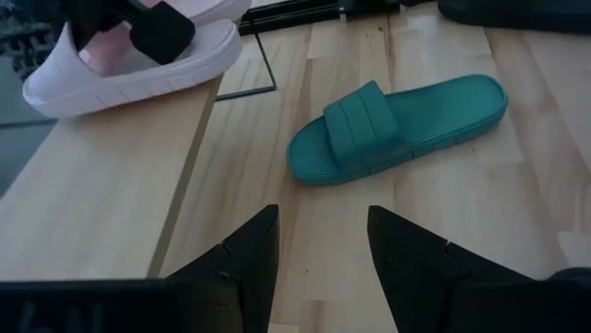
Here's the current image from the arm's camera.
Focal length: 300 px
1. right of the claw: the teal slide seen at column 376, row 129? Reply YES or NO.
YES
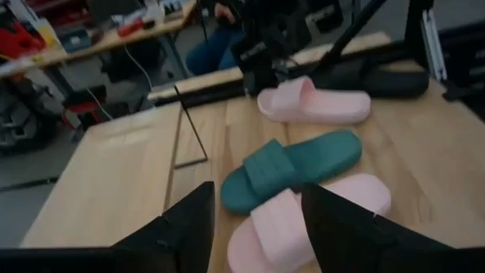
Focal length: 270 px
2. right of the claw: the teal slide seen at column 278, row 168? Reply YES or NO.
YES
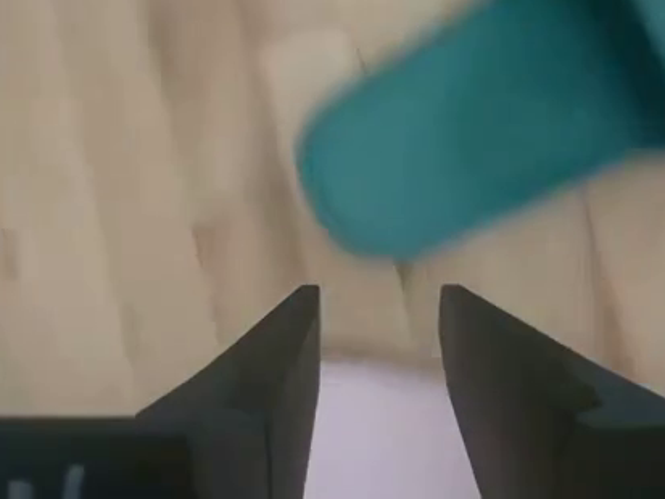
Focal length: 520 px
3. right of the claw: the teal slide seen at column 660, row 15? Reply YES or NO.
YES
